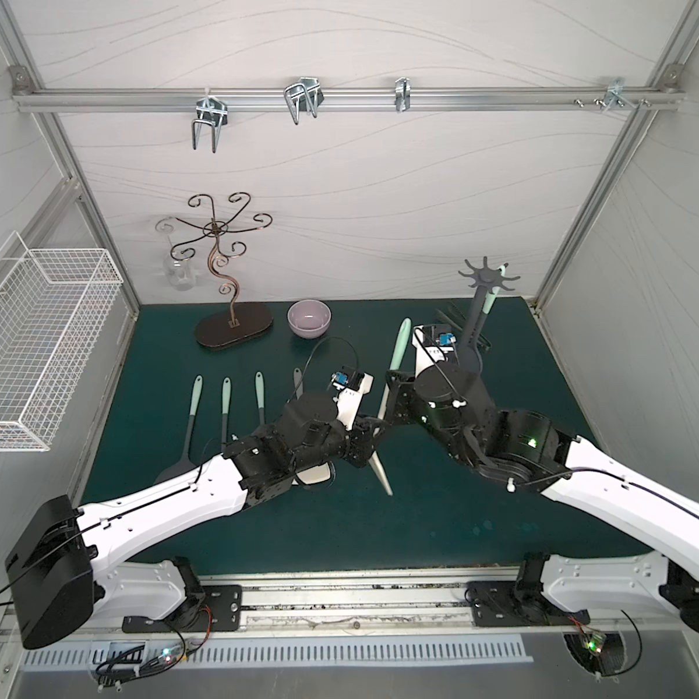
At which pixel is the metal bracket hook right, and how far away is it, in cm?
(614, 95), 78.6 cm
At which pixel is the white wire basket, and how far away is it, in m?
(2, 367), 0.695 m
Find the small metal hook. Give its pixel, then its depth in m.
(402, 99), 0.795 m
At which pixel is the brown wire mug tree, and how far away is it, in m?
(241, 325), 1.159 m
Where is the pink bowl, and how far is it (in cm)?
(309, 319), 114.3 cm
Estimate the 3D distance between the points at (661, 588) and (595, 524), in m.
0.127
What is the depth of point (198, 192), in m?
1.000
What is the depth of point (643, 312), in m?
0.865
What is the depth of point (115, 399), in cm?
102.8
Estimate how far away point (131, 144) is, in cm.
90.6
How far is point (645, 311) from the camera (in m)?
0.871
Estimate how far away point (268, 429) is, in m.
0.587
